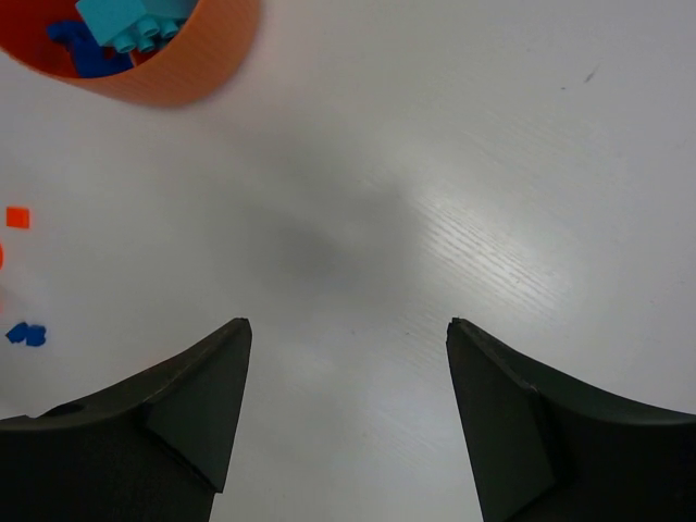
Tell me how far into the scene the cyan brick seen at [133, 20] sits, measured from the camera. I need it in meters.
0.192 m
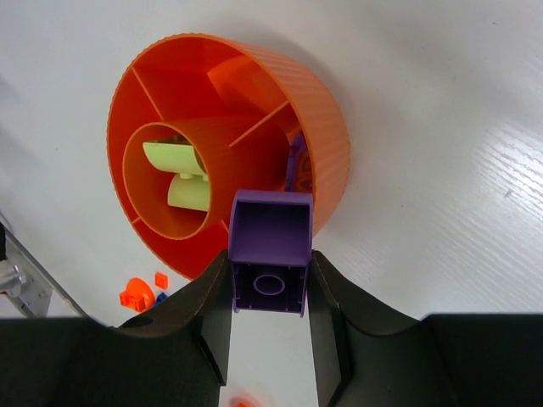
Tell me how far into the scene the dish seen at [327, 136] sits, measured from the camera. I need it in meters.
0.188 m
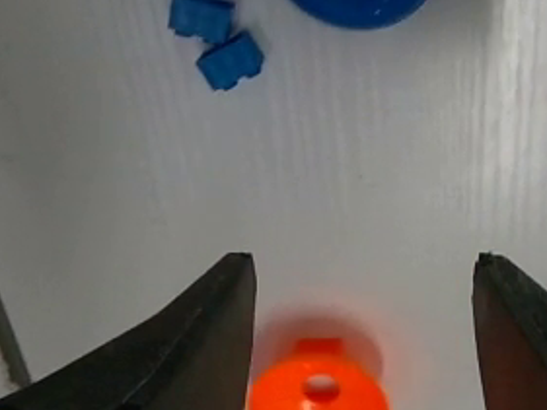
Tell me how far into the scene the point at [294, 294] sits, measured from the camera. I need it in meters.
0.255 m
